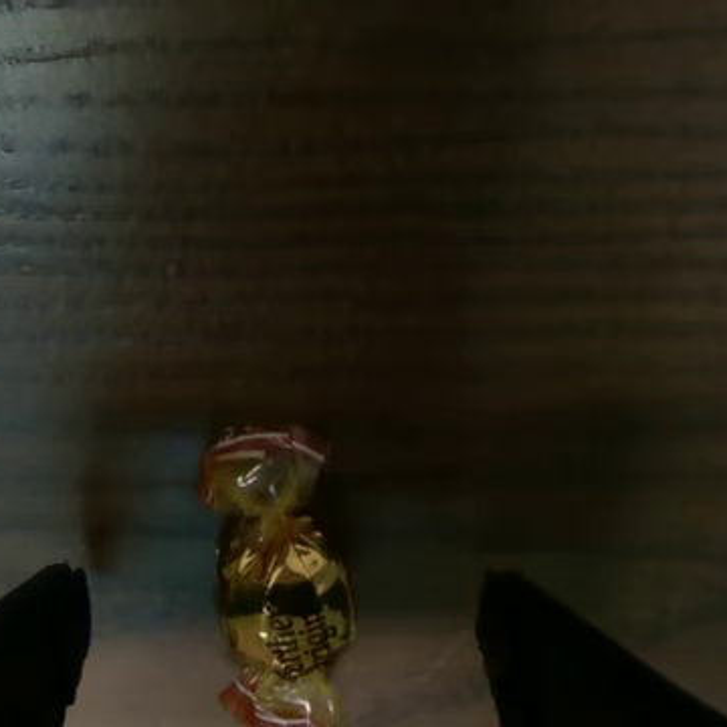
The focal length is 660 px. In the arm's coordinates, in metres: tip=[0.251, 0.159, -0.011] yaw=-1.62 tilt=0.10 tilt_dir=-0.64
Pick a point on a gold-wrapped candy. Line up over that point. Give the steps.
Gold-wrapped candy: pixel (281, 586)
Where the gripper would land: (293, 572)
Gap right in the picture ≈ -0.002 m
Gap up in the picture ≈ 0.003 m
Picture right, in the arm's axes = (cos(yaw), sin(yaw)) = (cos(-1.62), sin(-1.62)) = (-0.049, -0.999)
Picture up, in the arm's axes = (-sin(yaw), cos(yaw)) = (0.999, -0.049)
Move = gap right × picture right + gap up × picture up = -0.002 × (-0.049, -0.999) + 0.003 × (0.999, -0.049) = (0.003, 0.002) m
Goal = tip + move = (0.251, 0.159) + (0.003, 0.002) = (0.254, 0.161) m
Length of the move = √(0.003² + 0.002²) = 0.004 m
Lined up before the move (within 0.02 m)? 0.004 < 0.02, so yes
